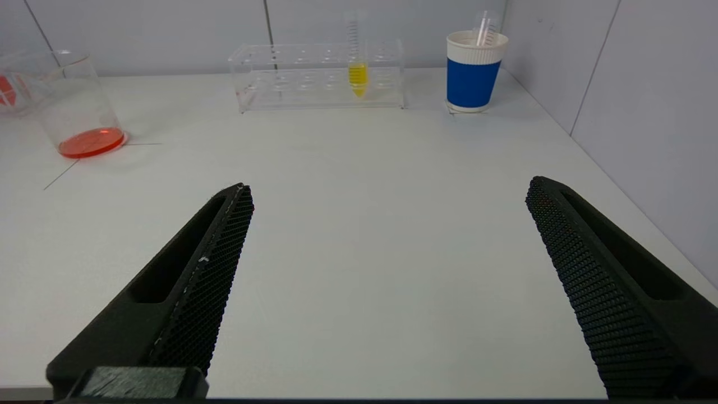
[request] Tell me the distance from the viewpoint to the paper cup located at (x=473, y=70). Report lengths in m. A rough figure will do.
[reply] Its depth is about 0.46m.
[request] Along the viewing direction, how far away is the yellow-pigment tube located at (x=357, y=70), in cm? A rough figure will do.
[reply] I'd say 50cm.
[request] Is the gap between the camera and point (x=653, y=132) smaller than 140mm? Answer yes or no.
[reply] No
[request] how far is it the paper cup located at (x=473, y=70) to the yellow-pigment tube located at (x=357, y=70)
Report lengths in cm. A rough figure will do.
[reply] About 15cm apart.
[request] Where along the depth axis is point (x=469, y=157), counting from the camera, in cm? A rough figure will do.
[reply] The camera is 41cm from point (x=469, y=157).
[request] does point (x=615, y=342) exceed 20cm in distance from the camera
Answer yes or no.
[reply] No
